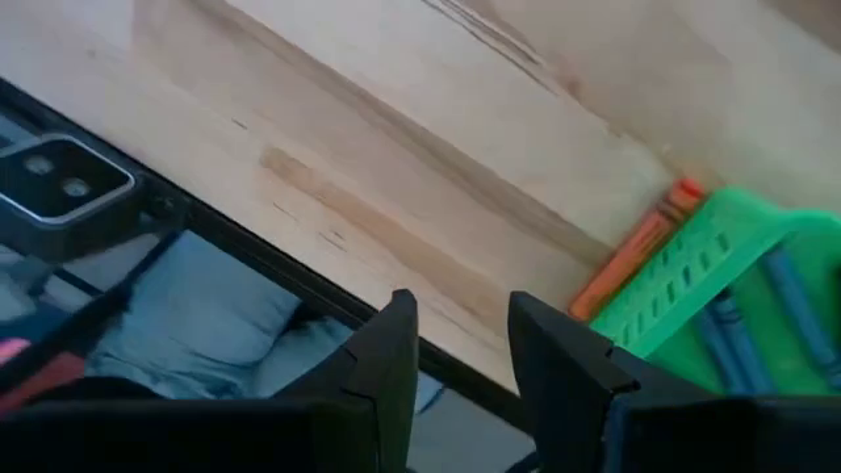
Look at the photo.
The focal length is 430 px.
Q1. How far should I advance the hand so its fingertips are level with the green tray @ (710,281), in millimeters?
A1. 6

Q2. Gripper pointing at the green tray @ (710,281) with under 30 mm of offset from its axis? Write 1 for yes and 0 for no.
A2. 0

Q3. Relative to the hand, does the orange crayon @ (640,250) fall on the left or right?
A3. right

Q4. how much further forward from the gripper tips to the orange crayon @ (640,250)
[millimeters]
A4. 55

